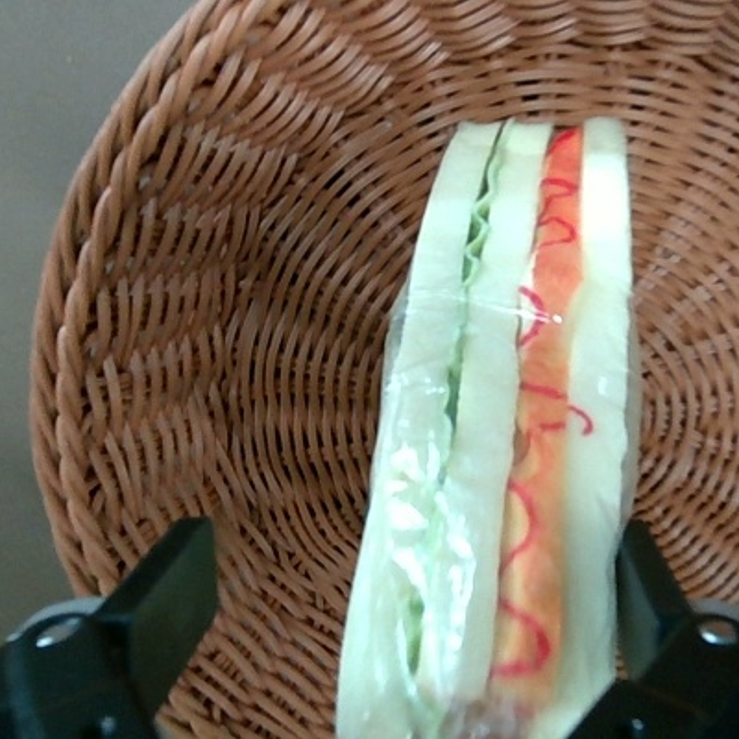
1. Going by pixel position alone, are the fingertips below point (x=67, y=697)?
No.
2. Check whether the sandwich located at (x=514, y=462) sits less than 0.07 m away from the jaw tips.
Yes.
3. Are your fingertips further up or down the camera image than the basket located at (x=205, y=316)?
Down.
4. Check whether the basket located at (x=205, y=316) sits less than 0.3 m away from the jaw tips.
Yes.
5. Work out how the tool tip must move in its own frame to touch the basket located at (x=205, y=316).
0.069 m to the left; 0.039 m up; 0.064 m forward.
